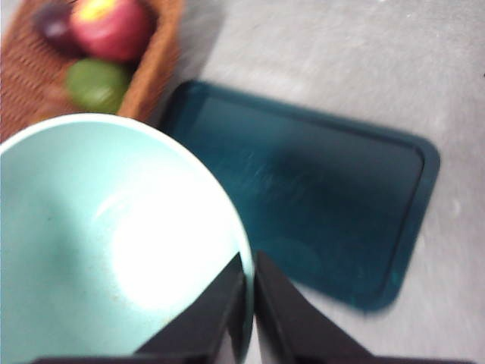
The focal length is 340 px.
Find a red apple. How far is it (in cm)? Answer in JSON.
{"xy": [114, 29], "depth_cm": 32.2}
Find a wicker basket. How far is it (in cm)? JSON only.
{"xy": [34, 96], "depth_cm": 39.9}
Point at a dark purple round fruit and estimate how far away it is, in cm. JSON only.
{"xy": [51, 18], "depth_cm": 33.6}
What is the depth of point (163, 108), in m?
0.374
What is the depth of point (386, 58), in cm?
33.0
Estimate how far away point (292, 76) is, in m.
0.347
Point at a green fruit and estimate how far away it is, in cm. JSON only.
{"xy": [96, 83], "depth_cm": 32.5}
